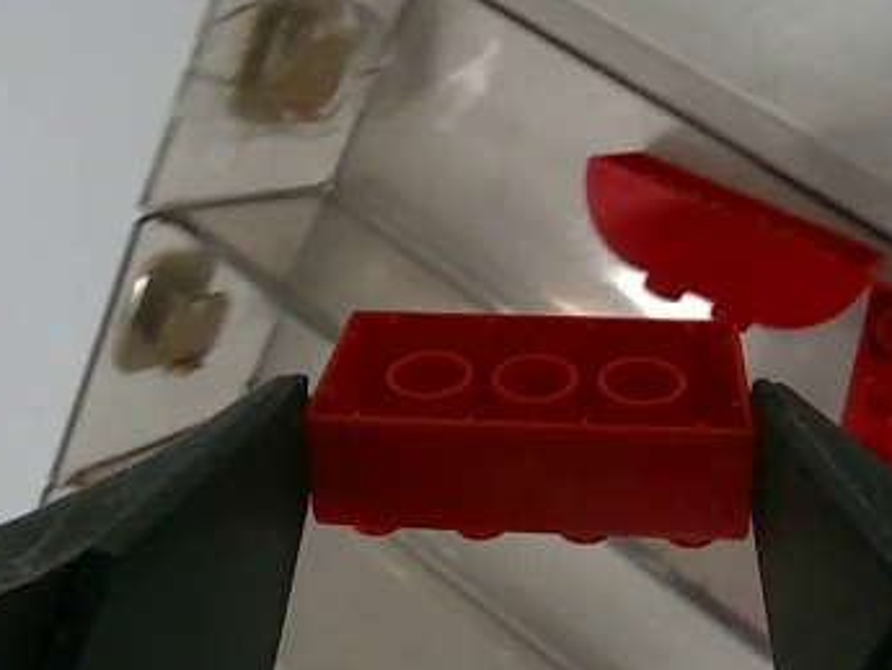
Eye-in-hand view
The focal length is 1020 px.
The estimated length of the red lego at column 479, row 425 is 5.8 centimetres.
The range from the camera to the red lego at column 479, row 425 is 13.3 centimetres.
